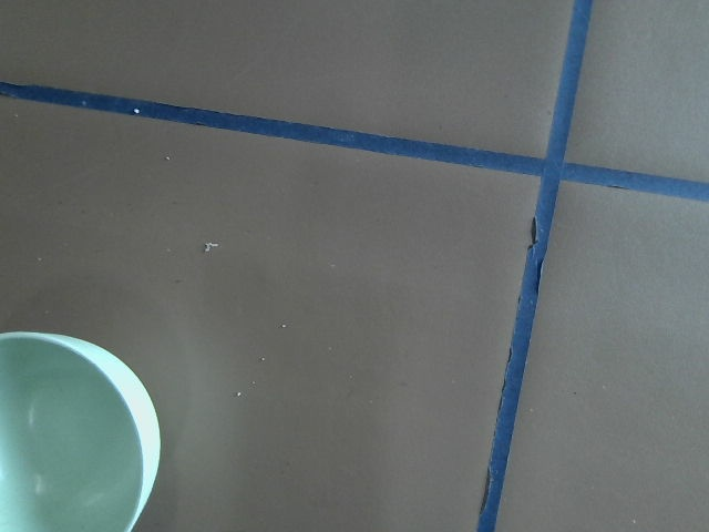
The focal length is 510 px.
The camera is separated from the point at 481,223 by 11.7 inches.
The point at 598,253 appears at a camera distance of 11.5 inches.
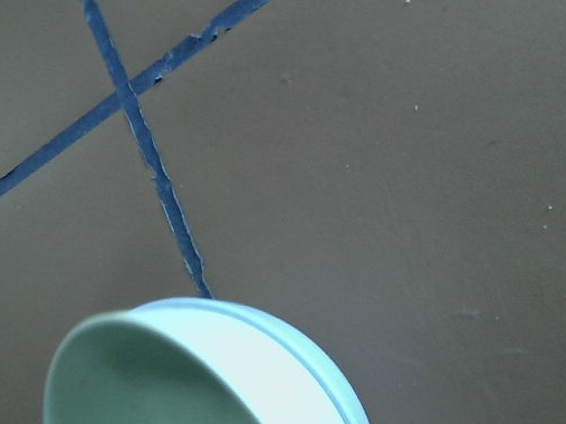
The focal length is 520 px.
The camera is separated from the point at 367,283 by 8.6 inches.
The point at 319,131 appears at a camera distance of 8.9 inches.
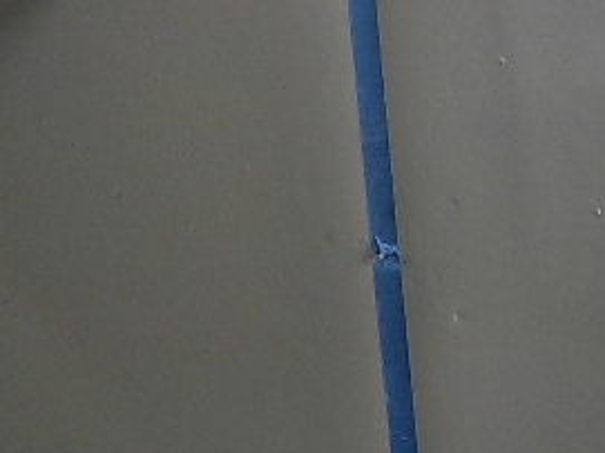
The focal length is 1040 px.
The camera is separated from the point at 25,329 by 15.1 inches.
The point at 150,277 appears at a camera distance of 14.9 inches.
